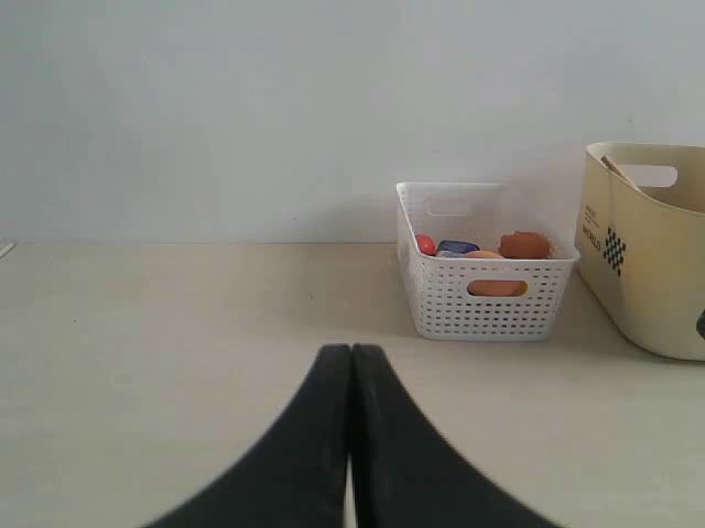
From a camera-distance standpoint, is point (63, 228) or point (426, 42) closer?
point (426, 42)

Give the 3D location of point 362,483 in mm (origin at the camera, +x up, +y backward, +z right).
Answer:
(-39, -87, 2)

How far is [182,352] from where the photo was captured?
0.488m

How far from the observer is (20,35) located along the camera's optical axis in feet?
1.935

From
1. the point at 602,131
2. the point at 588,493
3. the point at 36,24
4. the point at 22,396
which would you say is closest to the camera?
the point at 588,493

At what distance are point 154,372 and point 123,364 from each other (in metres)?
0.031

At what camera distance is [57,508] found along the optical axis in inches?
13.39

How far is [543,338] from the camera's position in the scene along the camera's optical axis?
1.682 ft

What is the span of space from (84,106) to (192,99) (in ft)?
0.402

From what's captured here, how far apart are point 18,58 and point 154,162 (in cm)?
17.5

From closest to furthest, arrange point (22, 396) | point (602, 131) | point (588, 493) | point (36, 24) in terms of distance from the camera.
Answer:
point (588, 493) → point (22, 396) → point (36, 24) → point (602, 131)

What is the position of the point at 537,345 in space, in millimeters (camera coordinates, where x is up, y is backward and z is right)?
(-100, -509, 174)

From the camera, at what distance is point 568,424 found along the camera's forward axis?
415 mm

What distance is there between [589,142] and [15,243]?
0.729 metres

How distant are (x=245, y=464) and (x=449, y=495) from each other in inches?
1.05

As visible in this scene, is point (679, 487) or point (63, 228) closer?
point (679, 487)

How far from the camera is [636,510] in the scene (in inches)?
13.57

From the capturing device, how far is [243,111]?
0.635 metres

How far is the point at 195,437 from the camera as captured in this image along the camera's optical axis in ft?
1.298

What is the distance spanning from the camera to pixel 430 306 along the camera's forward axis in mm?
496

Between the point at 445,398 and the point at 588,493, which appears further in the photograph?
the point at 445,398

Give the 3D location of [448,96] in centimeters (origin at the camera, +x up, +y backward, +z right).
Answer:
(16.9, -64.0, 11.6)

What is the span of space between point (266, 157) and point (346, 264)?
0.533ft
